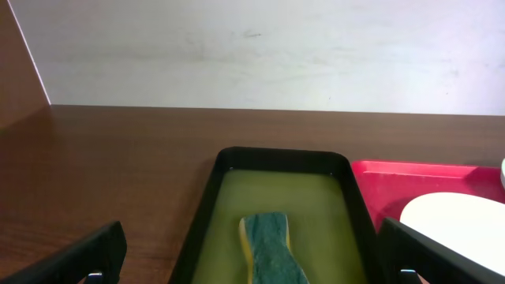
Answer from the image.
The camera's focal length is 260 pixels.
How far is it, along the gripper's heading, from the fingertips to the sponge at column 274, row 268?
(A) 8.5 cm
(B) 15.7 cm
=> A
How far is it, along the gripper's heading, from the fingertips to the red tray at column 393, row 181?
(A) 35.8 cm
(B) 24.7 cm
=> B
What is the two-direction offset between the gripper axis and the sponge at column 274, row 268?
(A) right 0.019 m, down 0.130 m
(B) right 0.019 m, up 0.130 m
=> A
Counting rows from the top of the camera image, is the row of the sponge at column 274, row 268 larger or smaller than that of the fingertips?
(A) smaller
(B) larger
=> B
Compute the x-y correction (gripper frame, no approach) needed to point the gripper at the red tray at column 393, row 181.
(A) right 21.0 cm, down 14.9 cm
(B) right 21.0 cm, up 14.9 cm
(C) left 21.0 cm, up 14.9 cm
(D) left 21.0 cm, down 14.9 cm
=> A
